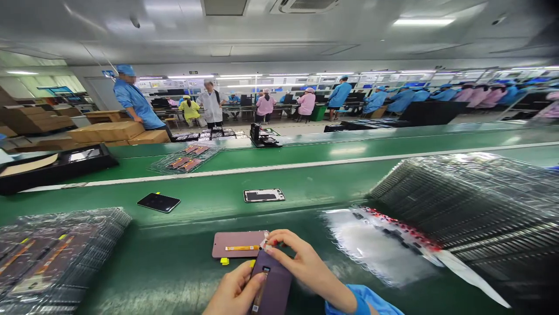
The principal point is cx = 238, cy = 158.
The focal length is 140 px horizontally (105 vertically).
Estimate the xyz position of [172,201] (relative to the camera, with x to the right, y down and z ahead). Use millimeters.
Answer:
(-267, 230, 557)

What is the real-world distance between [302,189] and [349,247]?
269 millimetres

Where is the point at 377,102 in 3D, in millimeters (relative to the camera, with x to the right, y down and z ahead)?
(4595, -2451, 4508)

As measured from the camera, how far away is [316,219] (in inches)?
17.76

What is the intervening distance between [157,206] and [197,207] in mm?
162

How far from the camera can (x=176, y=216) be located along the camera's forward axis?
0.48 metres

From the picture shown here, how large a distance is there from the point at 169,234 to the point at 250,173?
1.469ft

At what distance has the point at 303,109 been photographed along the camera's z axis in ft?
13.96

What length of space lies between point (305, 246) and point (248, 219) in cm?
23.6

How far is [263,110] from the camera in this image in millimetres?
3733

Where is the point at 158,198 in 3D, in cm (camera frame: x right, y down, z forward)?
(-33.2, 22.0, 57.2)

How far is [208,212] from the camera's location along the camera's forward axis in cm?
49.6

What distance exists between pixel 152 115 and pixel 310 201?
2.68m

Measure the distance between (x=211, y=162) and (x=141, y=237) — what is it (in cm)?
52.6

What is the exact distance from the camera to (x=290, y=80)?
3971 millimetres

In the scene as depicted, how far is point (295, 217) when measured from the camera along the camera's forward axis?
1.509 ft

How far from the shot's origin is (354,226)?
0.41 meters

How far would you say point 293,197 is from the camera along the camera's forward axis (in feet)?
1.82
